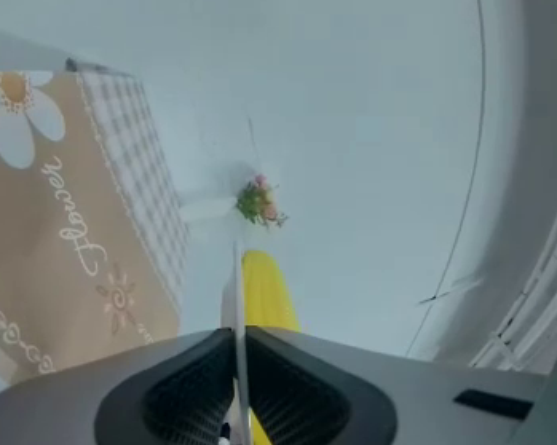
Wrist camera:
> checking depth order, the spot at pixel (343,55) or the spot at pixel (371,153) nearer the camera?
The spot at pixel (343,55)
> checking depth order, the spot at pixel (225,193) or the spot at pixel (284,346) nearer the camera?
The spot at pixel (284,346)
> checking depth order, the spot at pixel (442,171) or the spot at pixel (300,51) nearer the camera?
The spot at pixel (300,51)
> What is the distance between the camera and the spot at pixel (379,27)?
0.675 meters
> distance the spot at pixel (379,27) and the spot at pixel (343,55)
0.174 meters
